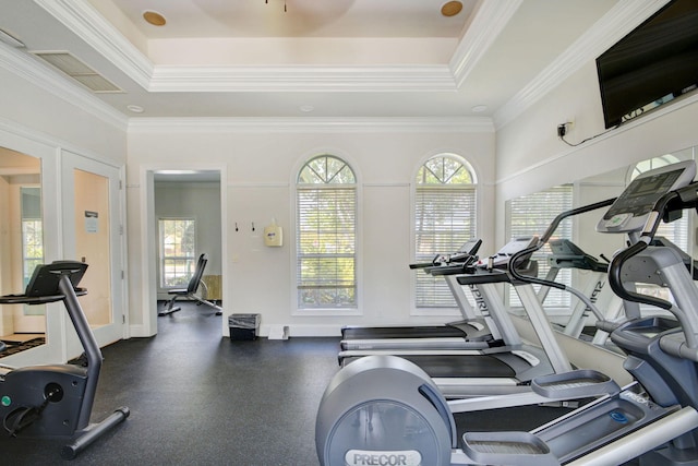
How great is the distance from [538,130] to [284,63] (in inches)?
112

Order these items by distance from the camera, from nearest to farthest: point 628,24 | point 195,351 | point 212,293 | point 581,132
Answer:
1. point 628,24
2. point 581,132
3. point 195,351
4. point 212,293

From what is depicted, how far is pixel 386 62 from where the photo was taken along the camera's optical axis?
11.9 feet

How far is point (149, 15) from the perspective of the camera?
3197 millimetres

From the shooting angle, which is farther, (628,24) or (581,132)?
(581,132)

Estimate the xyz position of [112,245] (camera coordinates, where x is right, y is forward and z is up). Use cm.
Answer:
(-304, 417, -15)

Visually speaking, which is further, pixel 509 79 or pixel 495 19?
pixel 509 79

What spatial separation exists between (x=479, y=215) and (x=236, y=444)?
3794mm

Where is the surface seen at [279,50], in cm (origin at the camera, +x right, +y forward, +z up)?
(-77, 358, 202)

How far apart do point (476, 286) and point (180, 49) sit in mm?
4001

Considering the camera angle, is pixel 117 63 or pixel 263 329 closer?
pixel 117 63

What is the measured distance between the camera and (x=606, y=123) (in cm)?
240

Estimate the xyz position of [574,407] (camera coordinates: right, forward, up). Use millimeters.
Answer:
(1751, 2518, -1357)

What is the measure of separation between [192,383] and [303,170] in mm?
2850

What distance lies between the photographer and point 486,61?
2.98m

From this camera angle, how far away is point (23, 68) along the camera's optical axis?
2936mm

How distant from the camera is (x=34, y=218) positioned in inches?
124

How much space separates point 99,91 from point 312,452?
4.16 metres

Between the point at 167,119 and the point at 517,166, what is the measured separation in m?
4.54

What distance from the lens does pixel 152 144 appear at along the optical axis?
14.6 ft

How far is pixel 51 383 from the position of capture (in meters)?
2.05

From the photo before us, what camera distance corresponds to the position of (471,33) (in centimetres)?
285

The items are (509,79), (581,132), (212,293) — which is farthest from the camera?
(212,293)
